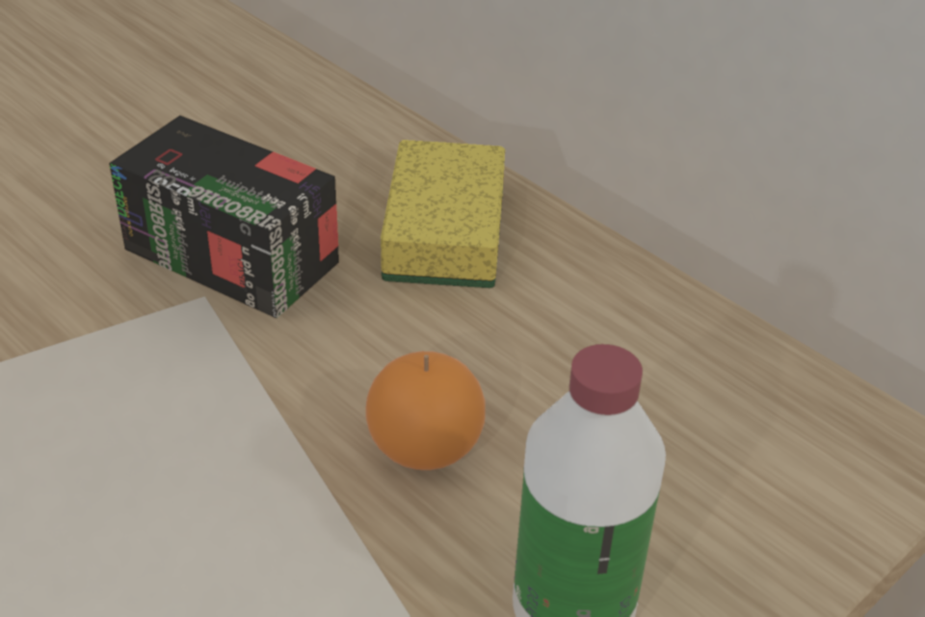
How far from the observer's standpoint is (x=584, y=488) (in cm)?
54.5

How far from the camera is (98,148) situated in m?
0.933

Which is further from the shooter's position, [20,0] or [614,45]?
[20,0]

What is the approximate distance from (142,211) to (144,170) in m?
0.030

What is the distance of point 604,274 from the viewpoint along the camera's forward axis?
0.840 m

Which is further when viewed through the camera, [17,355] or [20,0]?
[20,0]

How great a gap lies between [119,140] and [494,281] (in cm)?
31.7

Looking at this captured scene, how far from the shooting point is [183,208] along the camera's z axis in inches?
30.87

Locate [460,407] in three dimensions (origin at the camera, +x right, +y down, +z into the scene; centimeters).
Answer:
(-0.1, 5.2, 67.3)

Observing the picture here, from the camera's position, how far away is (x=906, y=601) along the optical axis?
0.988 meters

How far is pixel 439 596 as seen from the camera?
2.110 feet

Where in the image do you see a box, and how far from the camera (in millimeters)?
(227,214), 764 millimeters

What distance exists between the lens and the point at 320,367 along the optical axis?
766 millimetres

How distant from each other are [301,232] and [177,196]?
0.256ft

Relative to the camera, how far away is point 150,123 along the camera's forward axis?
0.960 metres

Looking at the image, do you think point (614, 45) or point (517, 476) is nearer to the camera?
point (517, 476)

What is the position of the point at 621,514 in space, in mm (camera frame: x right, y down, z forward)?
(69, 89, 553)

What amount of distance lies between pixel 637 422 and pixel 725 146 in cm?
41.9
